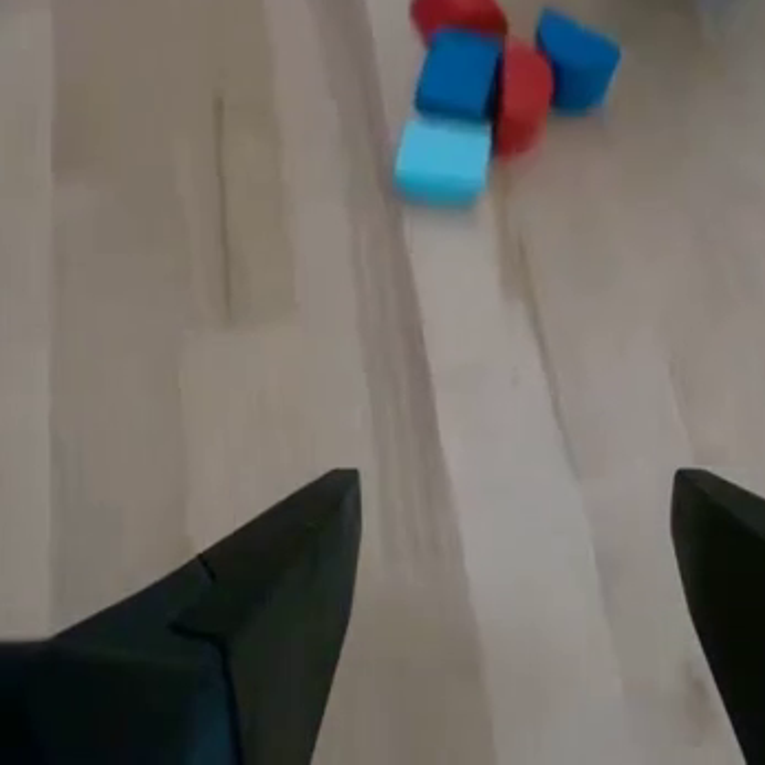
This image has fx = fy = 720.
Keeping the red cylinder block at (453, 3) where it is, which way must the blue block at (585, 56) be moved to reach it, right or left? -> left
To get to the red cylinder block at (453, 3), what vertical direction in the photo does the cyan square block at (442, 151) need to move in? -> up
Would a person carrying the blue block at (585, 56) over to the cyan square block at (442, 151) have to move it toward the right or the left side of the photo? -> left
